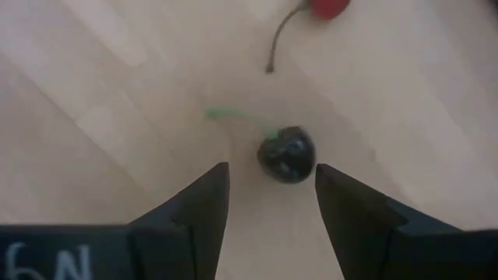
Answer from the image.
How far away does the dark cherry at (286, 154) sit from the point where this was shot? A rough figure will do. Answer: 12 centimeters
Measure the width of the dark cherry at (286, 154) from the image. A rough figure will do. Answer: 3 centimeters
